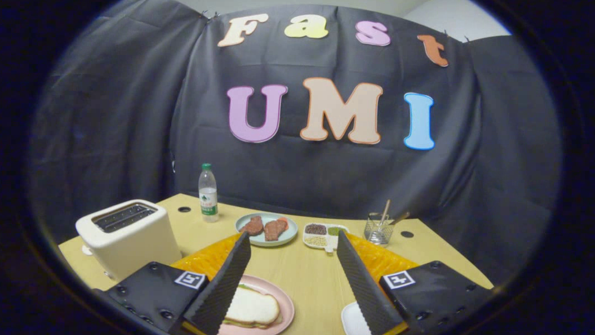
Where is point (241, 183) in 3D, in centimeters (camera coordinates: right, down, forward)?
(-27.3, 8.9, 86.1)

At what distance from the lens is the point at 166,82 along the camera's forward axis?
69.6 cm

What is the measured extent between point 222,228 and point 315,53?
943mm

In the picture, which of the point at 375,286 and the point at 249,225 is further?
the point at 249,225

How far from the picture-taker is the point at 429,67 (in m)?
0.63

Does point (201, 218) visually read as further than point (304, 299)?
Yes

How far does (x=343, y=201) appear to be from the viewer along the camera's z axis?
0.82 m

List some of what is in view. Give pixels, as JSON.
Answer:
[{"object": "sandwich", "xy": [253, 309]}, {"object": "pink plate", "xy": [283, 305]}]

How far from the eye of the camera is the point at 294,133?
796 millimetres

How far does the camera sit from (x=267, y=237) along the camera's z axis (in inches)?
19.76

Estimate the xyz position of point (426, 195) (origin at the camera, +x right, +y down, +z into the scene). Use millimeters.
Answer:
(618, 158, 707)

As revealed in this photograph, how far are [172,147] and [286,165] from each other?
24.96 inches

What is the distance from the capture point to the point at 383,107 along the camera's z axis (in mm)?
718

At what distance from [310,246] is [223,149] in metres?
0.64

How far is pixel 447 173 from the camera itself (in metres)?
0.67

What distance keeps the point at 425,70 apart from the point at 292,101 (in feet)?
2.42

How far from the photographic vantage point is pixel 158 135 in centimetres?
72.8

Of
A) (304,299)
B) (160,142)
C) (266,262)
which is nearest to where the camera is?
(304,299)
